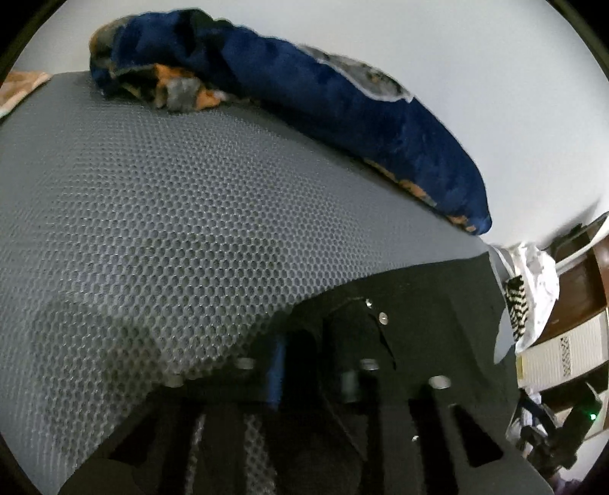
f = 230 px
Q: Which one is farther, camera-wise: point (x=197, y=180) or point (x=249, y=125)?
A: Point (x=249, y=125).
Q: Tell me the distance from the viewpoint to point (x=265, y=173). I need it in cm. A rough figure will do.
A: 18 cm.
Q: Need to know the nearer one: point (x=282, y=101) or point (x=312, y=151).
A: Point (x=282, y=101).
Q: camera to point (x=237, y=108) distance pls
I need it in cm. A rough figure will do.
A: 20 cm.
